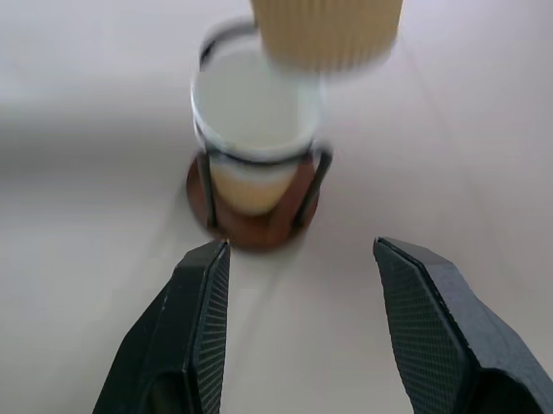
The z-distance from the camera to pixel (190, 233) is 29.3 cm.
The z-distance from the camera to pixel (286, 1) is 14.1 cm.
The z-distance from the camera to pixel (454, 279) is 7.4 cm.
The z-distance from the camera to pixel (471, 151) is 35.2 cm.
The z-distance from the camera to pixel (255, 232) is 28.3 cm.
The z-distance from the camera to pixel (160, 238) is 29.0 cm.
